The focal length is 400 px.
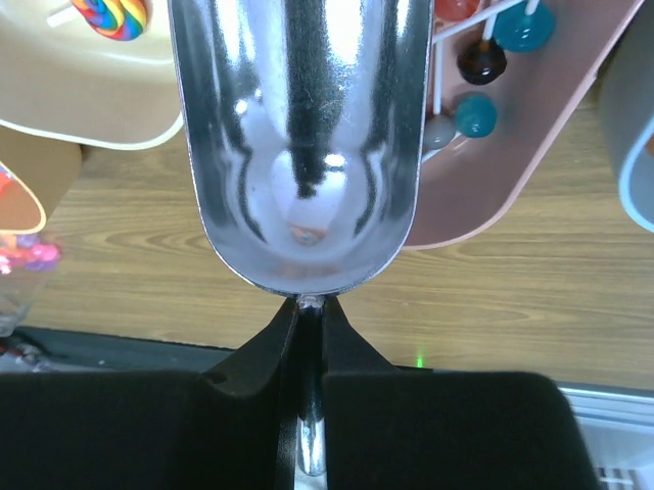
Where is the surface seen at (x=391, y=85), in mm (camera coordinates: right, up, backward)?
(12, 32, -79)

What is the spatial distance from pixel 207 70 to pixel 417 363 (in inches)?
13.53

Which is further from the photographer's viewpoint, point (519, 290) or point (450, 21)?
point (519, 290)

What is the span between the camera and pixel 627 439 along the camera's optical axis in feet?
1.45

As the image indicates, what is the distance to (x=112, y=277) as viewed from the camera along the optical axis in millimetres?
331

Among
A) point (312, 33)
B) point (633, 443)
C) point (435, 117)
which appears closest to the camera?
point (312, 33)

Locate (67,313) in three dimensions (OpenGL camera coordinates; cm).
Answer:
(-28.0, -7.2, -42.5)

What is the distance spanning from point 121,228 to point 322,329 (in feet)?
0.70

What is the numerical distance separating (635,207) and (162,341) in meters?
0.45

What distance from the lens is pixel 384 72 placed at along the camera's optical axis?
0.08 m

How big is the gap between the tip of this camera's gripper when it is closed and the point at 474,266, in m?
0.13

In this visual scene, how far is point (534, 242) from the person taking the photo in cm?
20.9

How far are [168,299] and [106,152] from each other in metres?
0.17

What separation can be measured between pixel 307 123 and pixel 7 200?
21.6cm

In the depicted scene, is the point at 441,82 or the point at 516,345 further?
the point at 516,345

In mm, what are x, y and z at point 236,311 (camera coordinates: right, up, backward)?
(-80, -56, -346)

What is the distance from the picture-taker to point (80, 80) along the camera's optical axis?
0.15 metres

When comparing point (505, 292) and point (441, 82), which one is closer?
point (441, 82)

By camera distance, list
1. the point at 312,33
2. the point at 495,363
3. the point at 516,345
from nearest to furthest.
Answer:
the point at 312,33 < the point at 516,345 < the point at 495,363

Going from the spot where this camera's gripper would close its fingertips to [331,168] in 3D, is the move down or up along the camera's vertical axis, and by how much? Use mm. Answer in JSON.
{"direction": "up", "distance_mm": 37}

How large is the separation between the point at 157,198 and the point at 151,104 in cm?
9.6

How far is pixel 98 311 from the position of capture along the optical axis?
403 mm

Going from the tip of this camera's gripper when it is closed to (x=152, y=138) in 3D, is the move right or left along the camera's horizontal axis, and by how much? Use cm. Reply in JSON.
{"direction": "left", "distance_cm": 5.4}

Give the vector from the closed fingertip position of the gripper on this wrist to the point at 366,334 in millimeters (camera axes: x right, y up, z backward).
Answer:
(37, -54, -190)

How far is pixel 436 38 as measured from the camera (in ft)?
0.39

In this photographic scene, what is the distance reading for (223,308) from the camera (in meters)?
0.34

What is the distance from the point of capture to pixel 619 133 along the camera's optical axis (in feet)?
0.38
